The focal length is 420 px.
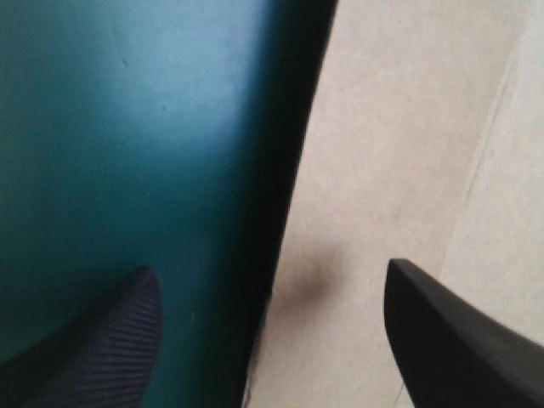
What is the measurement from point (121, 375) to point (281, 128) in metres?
0.084

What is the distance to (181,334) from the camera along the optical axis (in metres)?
0.145

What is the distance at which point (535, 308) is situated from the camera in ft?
0.753

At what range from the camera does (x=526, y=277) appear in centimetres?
21.7

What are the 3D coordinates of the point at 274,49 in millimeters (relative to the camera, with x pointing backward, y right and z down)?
(-130, 2, -41)

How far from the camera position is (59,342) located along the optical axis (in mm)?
80

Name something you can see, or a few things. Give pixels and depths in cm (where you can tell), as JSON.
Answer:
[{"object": "teal-green cover", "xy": [127, 128], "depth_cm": 12.0}, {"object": "board", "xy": [409, 169]}]

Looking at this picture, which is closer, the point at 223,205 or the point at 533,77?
the point at 223,205

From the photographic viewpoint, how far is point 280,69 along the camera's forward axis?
13.3cm

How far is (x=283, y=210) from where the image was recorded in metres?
0.149

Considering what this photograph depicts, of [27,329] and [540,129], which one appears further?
[540,129]

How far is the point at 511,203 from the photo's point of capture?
19.5 centimetres

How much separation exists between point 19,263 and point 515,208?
0.658ft

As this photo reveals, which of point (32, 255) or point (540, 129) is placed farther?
point (540, 129)

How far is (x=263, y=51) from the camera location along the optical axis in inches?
5.09

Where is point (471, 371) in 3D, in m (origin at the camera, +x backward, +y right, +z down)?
(-0.073, 0.035, 0.033)

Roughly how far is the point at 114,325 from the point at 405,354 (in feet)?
0.227

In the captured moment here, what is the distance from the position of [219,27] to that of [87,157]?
5.3cm
